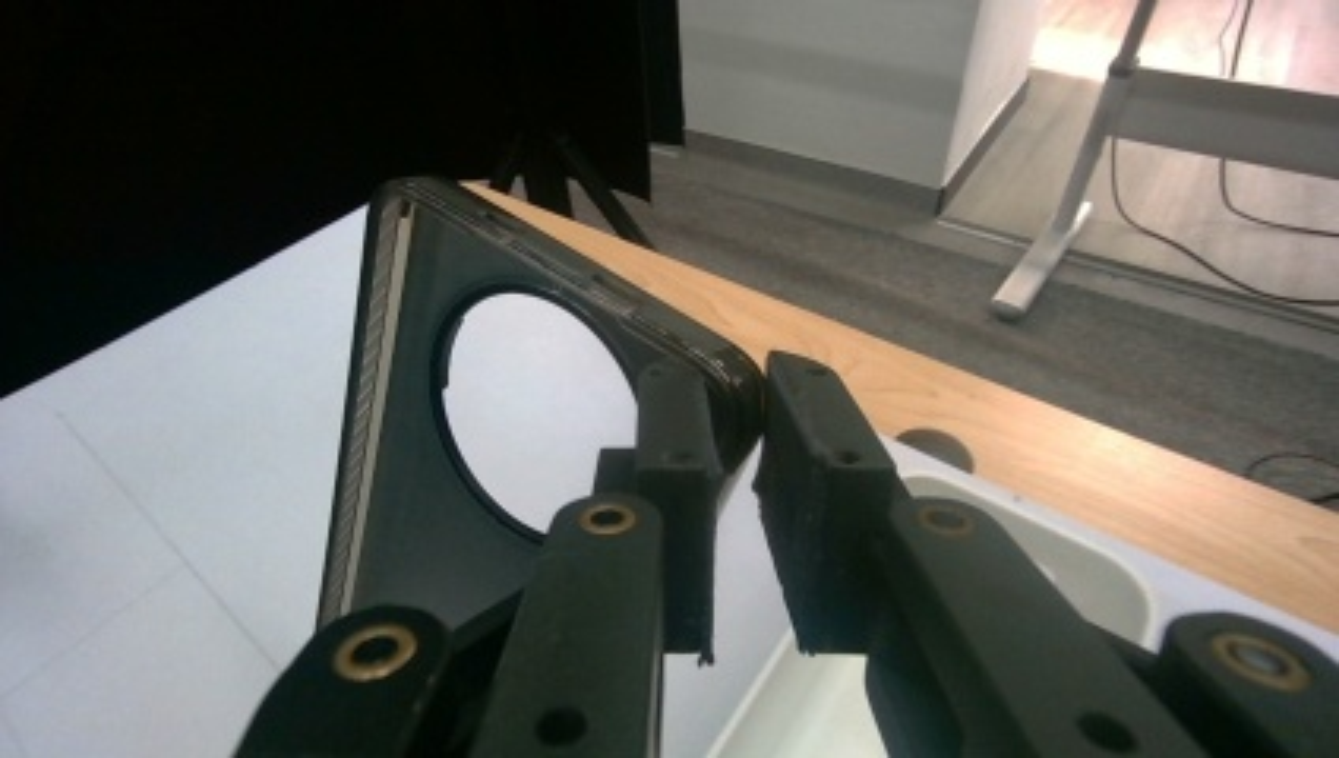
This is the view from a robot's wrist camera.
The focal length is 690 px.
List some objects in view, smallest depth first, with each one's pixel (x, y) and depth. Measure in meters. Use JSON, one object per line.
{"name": "white metal table leg", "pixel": [1018, 292], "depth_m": 1.424}
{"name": "black tripod", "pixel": [544, 162], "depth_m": 1.647}

